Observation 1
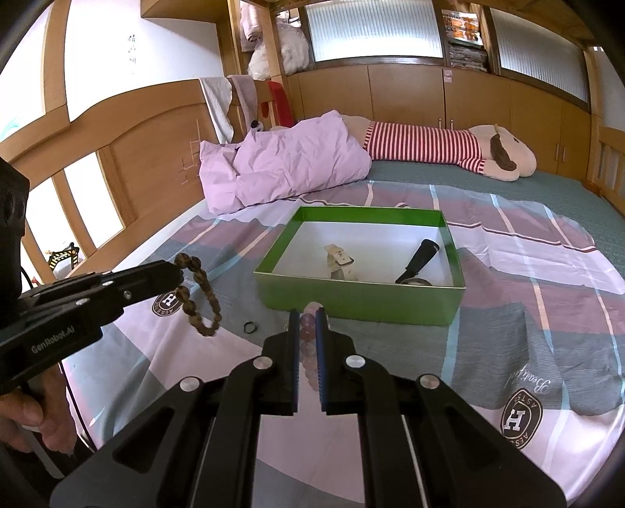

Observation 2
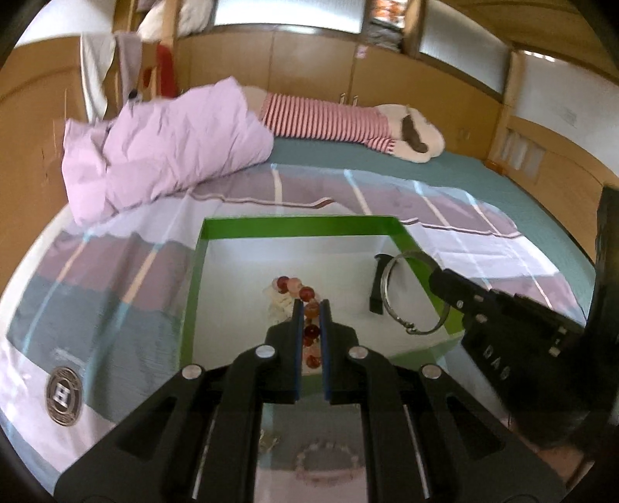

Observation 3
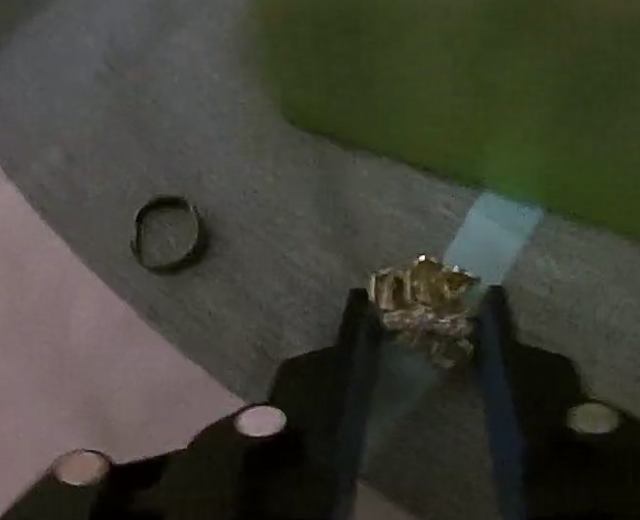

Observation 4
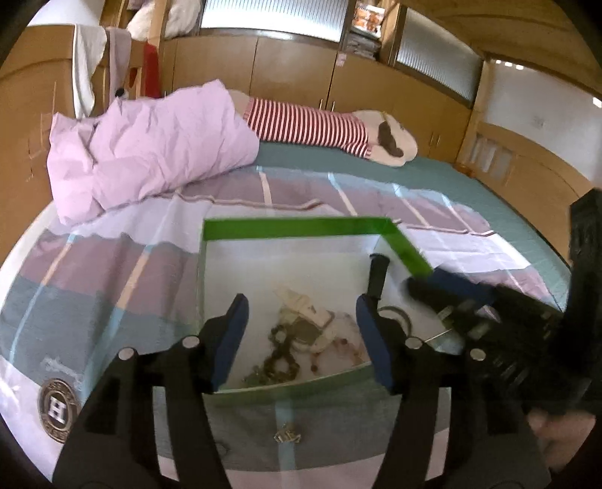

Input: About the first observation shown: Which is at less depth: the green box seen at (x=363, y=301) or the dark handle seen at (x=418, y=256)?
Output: green box
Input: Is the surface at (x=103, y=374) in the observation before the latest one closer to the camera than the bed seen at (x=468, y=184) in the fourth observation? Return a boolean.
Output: true
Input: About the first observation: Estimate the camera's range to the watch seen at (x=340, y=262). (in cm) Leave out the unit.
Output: 33.9
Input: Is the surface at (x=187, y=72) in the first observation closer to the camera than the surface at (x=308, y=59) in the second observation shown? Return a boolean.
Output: false
